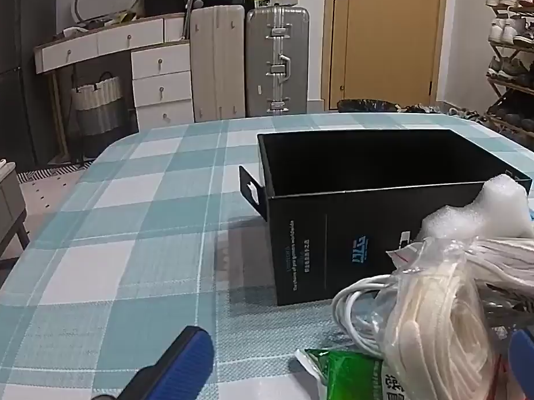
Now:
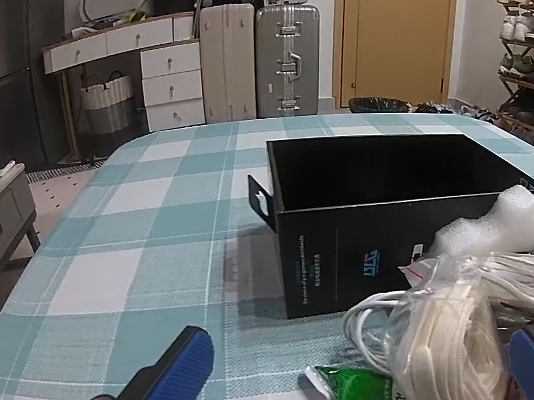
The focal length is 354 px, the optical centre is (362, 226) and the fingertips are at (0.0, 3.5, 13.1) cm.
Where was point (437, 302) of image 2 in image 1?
[423, 279]
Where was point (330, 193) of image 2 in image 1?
[319, 182]
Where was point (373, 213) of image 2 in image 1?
[361, 199]
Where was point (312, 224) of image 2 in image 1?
[302, 211]
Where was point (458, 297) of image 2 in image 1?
[444, 273]
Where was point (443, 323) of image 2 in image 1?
[429, 299]
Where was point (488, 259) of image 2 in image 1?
[473, 243]
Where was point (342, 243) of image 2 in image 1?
[331, 230]
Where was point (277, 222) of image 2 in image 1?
[268, 209]
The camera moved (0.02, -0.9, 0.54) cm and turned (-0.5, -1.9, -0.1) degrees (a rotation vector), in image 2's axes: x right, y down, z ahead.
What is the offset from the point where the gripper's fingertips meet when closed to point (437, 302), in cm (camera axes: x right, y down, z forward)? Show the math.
Same point in image 1: (423, 279)
Lens distortion: small
Without the rotation = (423, 279) rotated by (0.5, 1.9, 0.1) degrees = (435, 276)
Shift in y = 276 - 302 = -26 px
Pixels from centre = 276 - 226 = 50 px
Depth = (focal length · move down - pixels from centre · move ahead) / shift = (354 · (-0.9) - 50 · 0.54) / (-26) = (-318.6 - 27) / (-26) = -345.6 / (-26) = 13.3 cm
Right of the camera ≈ 2.9 cm
Down from the camera ≈ 3.0 cm
From the fingertips = (right, down, depth) - fingertips = (2.9, 3.0, 13.3) - (0.0, 3.5, 13.1) = (2.9, -0.5, 0.2) cm
Would closing now pinch that exact spot? maybe
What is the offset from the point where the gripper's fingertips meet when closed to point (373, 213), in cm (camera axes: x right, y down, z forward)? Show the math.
Same point in image 1: (361, 199)
Lens distortion: small
Without the rotation = (361, 199) rotated by (0.5, 1.9, 0.1) degrees = (373, 196)
Shift in y = 196 - 213 = -17 px
Pixels from centre = 196 - 226 = -30 px
Depth = (focal length · move down - pixels from centre · move ahead) / shift = (354 · (-0.9) - (-30) · 0.54) / (-17) = (-318.6 - (-16.2)) / (-17) = -302.4 / (-17) = 17.8 cm
Right of the camera = (x - centre x) · depth / focal length = (373 - 362) · 17.8 / 354 = 0.6 cm
Down from the camera = (y - centre y) · depth / focal length = (213 - 226) · 17.8 / 354 = -0.7 cm
From the fingertips = (right, down, depth) - fingertips = (0.6, -0.7, 17.8) - (0.0, 3.5, 13.1) = (0.6, -4.2, 4.7) cm
Would closing now pinch that exact spot? no
